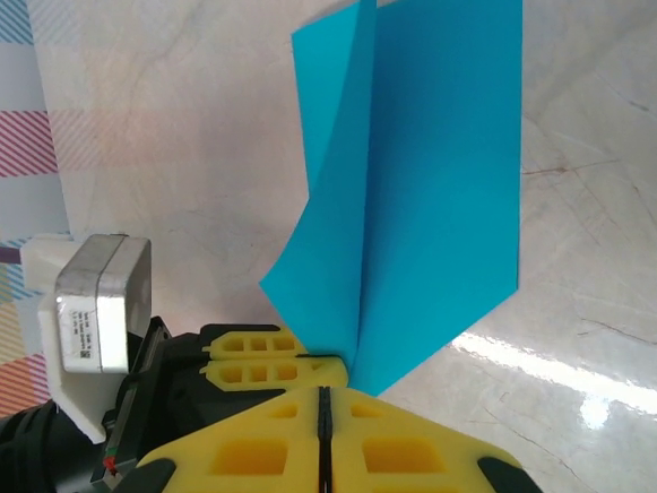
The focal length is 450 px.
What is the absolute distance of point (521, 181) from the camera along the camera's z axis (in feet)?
0.448

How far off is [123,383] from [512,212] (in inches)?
6.83

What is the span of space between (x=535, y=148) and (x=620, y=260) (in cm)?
3.9

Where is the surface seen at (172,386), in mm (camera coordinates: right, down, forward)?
(-67, 60, 188)

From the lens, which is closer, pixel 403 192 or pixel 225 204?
pixel 403 192

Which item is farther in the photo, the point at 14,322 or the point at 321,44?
the point at 14,322

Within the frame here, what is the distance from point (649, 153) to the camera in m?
0.112

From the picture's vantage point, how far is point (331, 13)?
177 mm

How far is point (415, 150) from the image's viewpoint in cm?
15.7

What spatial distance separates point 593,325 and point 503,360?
33 millimetres

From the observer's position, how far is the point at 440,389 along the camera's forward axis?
0.581ft

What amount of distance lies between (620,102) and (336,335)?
13.4 centimetres

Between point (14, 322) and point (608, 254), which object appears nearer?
point (608, 254)

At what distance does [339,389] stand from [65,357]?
114mm

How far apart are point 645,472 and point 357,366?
0.355ft

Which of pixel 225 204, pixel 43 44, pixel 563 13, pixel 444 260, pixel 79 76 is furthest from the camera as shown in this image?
pixel 43 44

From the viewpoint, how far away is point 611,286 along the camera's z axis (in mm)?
125

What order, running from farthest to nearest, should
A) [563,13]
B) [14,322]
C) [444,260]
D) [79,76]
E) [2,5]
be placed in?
1. [14,322]
2. [2,5]
3. [79,76]
4. [444,260]
5. [563,13]

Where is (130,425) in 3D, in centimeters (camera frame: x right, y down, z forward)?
(-7.6, 6.9, 16.8)

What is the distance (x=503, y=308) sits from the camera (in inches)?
5.90

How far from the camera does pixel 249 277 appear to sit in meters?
0.267

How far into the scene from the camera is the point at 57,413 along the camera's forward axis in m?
0.197

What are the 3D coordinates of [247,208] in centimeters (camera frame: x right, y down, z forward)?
(-4.7, -2.2, 25.4)
